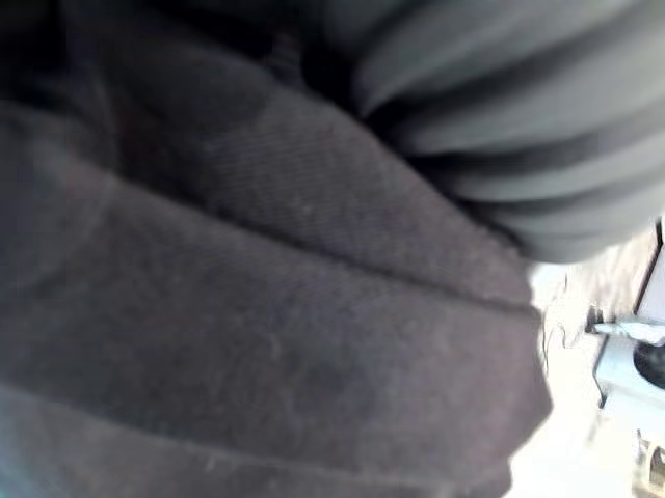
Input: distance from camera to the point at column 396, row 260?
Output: Approx. 60 millimetres.
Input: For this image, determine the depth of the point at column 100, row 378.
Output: Approx. 53 millimetres.
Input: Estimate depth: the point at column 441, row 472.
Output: Approx. 67 millimetres.
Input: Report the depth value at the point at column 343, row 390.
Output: Approx. 60 millimetres.
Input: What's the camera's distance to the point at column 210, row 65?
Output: Approx. 54 millimetres.
